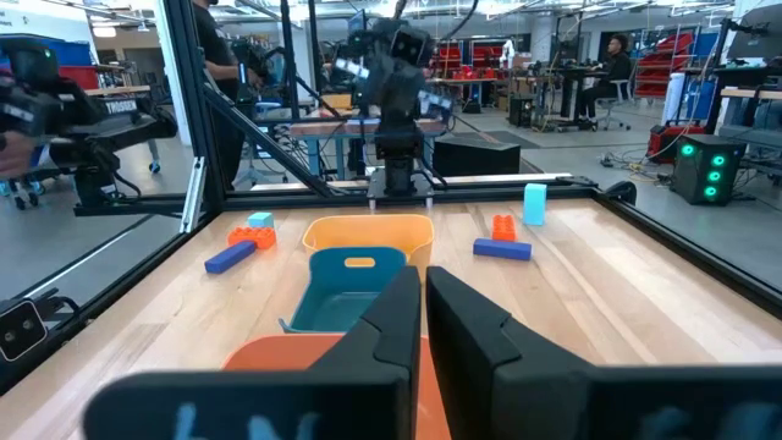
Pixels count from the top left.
Would a 0.2 meters advance of the TCP along its approach vector fall short of the orange tray near column 286, row 352?
No
Tell me whether the orange tray near column 286, row 352 is left or right of the end effector.
left
Point the gripper at the orange tray near column 286, row 352: going by the camera picture, up or down?
down
